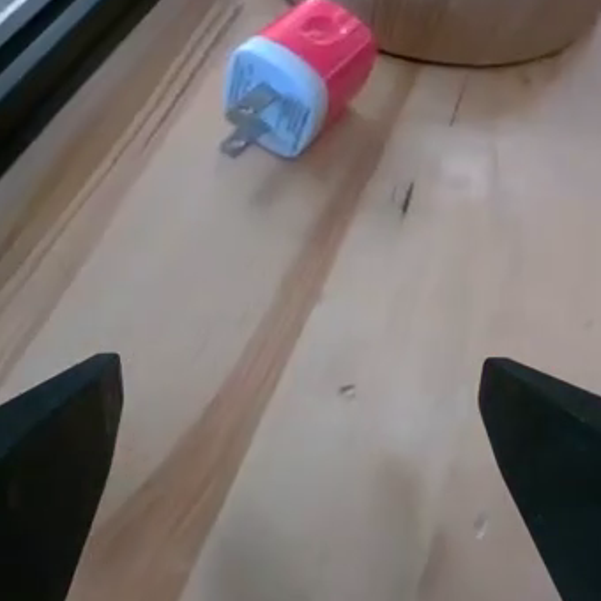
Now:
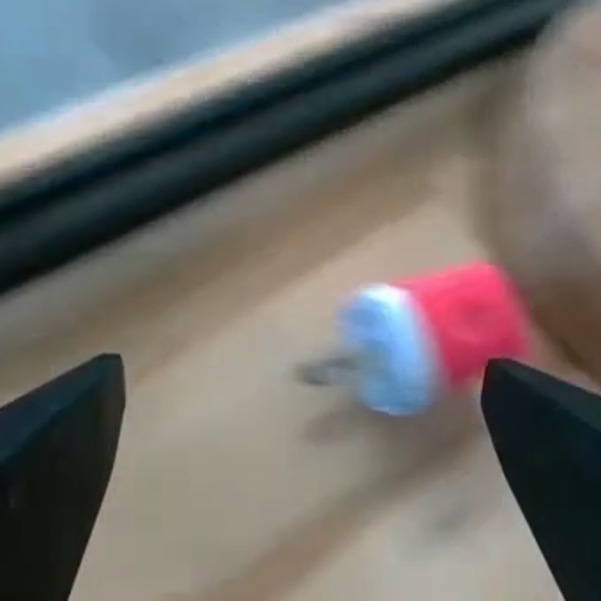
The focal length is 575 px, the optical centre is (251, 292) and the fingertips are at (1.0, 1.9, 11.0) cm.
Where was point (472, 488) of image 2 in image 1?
[404, 169]
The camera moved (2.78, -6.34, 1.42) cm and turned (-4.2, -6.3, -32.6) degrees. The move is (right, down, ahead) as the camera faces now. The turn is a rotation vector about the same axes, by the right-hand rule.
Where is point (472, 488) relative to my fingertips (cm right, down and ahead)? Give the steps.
In image 1: (404, 169)
Lens distortion: small
With the camera's turn undone = (404, 169) rotated by (4.2, 6.3, 32.6) degrees = (531, 247)
Shift in y = 247 − 488 = -241 px
Pixels from centre = 247 − 292 = -45 px
Depth = (focal length × move down − pixels from centre × move ahead) / shift = (575 × (-6.34) − (-45) × 1.42) / (-241) = (-3645.5 − (-63.9)) / (-241) = -3581.6 / (-241) = 14.9 cm
Right of the camera = (x − centre x) × depth / focal length = (472 − 251) × 14.9 / 575 = 5.7 cm
Down from the camera = (y − centre y) × depth / focal length = (488 − 292) × 14.9 / 575 = 5.1 cm
Offset = (right, down, depth) − fingertips = (5.7, 5.1, 14.9) − (1.0, 1.9, 11.0) = (4.7, 3.2, 3.9) cm
Between the fingers? no
